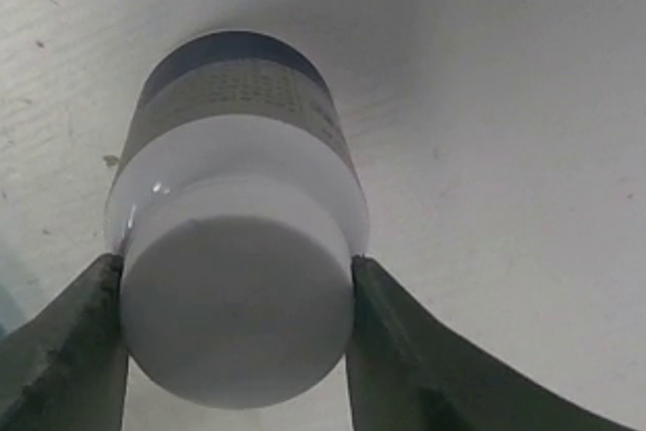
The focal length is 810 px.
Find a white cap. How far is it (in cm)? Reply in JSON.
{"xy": [237, 293], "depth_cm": 13.0}
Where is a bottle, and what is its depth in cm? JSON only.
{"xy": [237, 212], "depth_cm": 12.6}
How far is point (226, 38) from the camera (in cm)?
18.9
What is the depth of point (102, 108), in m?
0.209
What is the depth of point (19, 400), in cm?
8.0
